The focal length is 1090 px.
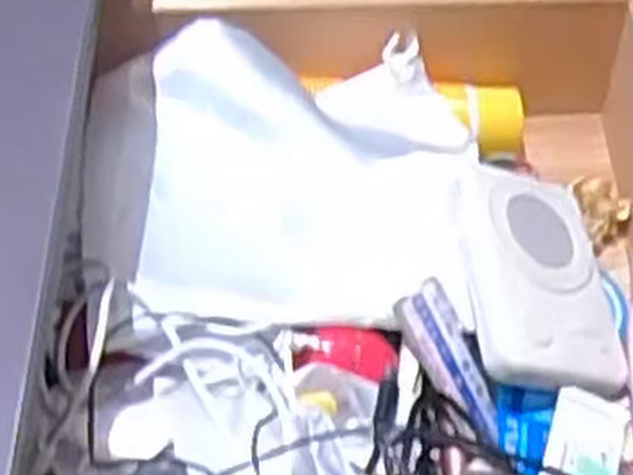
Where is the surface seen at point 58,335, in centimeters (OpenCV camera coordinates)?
(-10.2, 3.9, 43.0)

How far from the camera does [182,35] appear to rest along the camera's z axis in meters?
0.47

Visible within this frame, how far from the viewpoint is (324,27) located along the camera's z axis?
49.5cm

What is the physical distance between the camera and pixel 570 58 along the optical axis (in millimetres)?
508

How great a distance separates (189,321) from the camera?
394mm

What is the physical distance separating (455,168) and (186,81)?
0.12m

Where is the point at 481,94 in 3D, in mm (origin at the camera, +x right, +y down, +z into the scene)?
(76, -66, 510)

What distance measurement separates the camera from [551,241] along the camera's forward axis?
0.45 m

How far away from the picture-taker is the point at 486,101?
51.3 centimetres

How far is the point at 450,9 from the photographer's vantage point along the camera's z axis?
0.48 meters

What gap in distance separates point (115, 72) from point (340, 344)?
171 millimetres

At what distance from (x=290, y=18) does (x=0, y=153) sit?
152 mm

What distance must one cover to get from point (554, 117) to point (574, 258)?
106 mm

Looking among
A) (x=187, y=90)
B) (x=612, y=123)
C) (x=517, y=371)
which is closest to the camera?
(x=517, y=371)

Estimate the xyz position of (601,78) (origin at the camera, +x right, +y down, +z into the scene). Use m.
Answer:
(0.134, -0.075, 0.518)

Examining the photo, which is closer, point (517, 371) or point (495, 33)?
point (517, 371)

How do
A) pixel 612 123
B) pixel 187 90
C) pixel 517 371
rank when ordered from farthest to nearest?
pixel 612 123 → pixel 187 90 → pixel 517 371

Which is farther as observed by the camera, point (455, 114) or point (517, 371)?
point (455, 114)

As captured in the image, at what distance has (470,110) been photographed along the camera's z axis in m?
0.50

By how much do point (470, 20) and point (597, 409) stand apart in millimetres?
179

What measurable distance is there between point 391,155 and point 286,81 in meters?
0.06

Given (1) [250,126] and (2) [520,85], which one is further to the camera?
(2) [520,85]

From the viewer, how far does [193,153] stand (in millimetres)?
448
